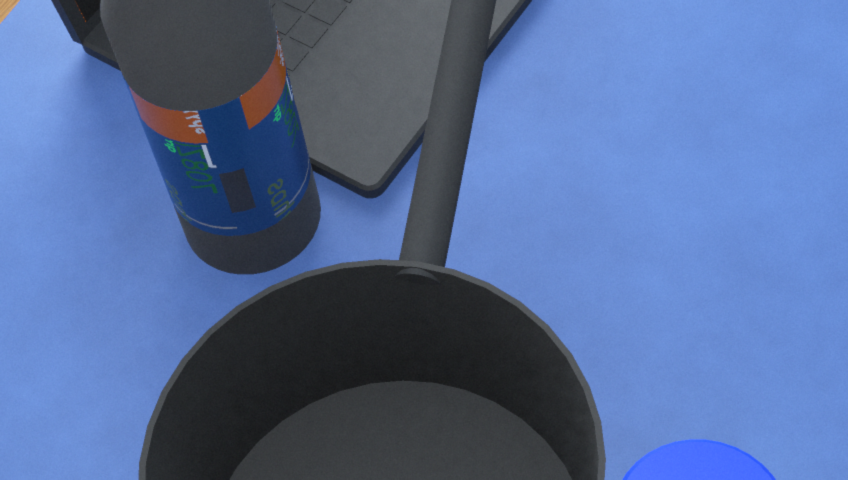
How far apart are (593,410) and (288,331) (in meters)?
0.159

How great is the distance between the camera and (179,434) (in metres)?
0.773

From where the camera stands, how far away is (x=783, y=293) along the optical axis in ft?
2.885

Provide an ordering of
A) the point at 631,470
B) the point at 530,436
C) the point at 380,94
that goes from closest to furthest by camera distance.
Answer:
the point at 631,470, the point at 530,436, the point at 380,94

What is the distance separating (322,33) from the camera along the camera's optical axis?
97.8 cm

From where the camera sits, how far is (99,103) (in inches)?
38.66

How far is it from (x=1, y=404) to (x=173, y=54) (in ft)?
0.786

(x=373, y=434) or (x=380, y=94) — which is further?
(x=380, y=94)

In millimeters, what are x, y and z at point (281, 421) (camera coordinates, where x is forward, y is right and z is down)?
(861, -72, 92)

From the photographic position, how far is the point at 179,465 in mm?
780

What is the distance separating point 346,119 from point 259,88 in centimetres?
15.5

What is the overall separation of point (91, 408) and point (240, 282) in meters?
0.103

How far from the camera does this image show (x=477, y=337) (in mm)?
807

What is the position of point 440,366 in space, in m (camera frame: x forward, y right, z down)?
(0.848, 0.008, 0.063)

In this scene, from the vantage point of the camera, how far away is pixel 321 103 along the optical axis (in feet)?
3.128

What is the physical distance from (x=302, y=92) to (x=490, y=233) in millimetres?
139

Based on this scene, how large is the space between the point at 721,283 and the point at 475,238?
0.132 m

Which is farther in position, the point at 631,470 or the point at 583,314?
the point at 583,314

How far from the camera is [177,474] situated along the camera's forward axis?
30.67 inches

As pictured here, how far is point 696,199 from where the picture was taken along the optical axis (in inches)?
35.96

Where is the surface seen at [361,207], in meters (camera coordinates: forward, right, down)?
(0.929, -0.034, -0.018)

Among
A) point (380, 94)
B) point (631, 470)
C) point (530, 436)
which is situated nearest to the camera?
point (631, 470)

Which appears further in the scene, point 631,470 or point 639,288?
point 639,288
